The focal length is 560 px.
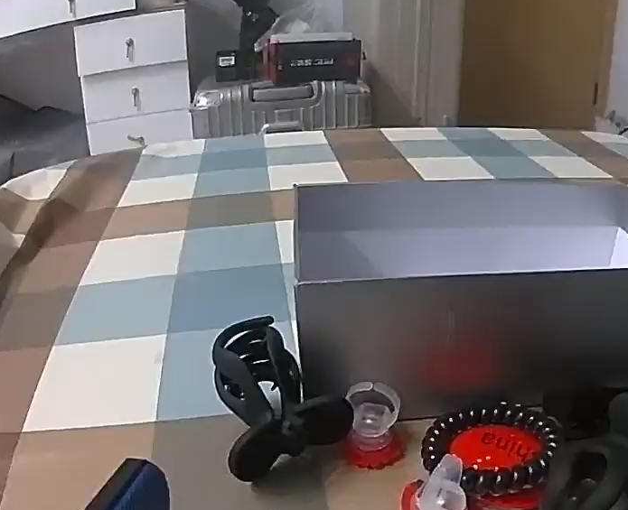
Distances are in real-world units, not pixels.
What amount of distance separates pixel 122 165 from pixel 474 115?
6.311 feet

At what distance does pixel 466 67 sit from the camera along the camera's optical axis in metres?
2.081

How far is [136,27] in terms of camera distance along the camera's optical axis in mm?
1464

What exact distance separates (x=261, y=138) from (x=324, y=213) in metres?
0.340

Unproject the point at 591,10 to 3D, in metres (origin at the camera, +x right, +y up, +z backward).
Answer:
(1.137, 1.092, -2.018)

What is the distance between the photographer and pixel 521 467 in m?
0.161

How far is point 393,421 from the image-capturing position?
0.623 ft

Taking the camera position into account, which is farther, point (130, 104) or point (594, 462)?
point (130, 104)

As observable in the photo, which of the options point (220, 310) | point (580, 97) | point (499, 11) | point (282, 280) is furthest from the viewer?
point (580, 97)

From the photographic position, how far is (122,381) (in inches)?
9.38

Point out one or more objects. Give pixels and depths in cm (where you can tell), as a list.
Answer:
- black coil hair tie (489, 446)
- open grey box (492, 315): 18.8 cm

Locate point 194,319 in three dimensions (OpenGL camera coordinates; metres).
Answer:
(-0.062, -0.032, -0.281)

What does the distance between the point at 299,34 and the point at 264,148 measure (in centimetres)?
99.2

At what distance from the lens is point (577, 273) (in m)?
0.182

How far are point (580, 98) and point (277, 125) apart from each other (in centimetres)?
151.7

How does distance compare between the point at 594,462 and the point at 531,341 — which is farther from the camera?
the point at 531,341

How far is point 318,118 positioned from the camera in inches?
56.04

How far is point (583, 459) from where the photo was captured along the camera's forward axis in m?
0.152
